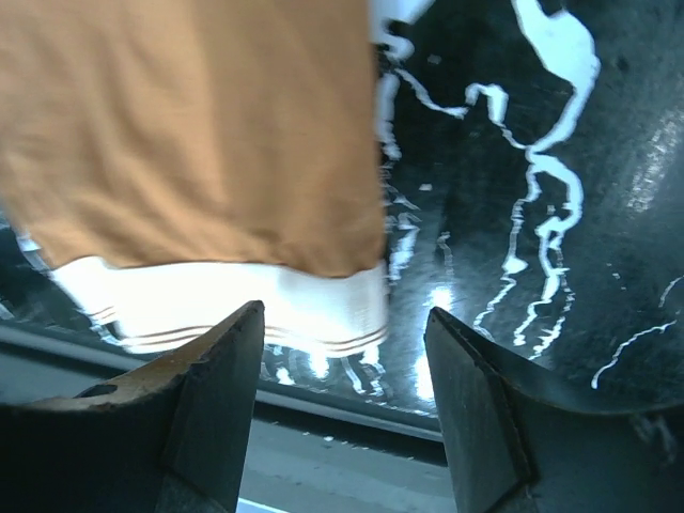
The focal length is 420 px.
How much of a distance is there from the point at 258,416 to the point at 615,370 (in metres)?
0.197

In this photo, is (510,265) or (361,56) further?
(510,265)

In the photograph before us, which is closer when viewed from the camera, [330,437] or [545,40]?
[545,40]

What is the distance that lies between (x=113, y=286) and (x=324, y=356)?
10.0cm

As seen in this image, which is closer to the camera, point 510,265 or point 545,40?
point 545,40

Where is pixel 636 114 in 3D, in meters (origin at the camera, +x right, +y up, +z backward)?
(0.078, 0.040, -0.112)

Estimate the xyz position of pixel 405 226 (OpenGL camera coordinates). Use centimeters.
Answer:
(2.1, 1.3, -15.2)

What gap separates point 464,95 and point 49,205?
0.162m

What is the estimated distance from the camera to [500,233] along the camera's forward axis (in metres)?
0.143

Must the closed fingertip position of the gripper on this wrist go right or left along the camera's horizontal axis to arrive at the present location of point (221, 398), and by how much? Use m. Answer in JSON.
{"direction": "left", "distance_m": 0.028}

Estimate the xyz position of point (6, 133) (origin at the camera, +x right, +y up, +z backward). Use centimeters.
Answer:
(-12.9, 4.9, -15.7)

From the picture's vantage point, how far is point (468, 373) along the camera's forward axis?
0.097 m

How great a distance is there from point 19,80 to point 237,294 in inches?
4.26

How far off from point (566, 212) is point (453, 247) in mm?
38

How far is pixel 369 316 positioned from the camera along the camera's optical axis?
160 millimetres

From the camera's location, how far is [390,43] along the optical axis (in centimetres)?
11.7

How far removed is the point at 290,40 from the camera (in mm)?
117

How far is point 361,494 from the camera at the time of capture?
0.277 meters

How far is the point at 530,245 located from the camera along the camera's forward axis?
5.63 inches

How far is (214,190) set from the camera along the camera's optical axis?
0.145 m

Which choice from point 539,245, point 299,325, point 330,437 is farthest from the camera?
point 330,437

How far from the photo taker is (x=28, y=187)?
0.542ft

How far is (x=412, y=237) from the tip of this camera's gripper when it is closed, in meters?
0.038

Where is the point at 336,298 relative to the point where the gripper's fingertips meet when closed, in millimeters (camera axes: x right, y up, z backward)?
(-2, 5, -6)

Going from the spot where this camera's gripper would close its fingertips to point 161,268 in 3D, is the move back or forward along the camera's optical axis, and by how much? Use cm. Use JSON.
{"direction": "forward", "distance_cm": 2.0}

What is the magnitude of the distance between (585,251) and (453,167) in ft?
0.175

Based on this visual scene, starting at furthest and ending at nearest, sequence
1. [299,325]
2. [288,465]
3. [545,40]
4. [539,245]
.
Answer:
[288,465] > [299,325] > [539,245] > [545,40]
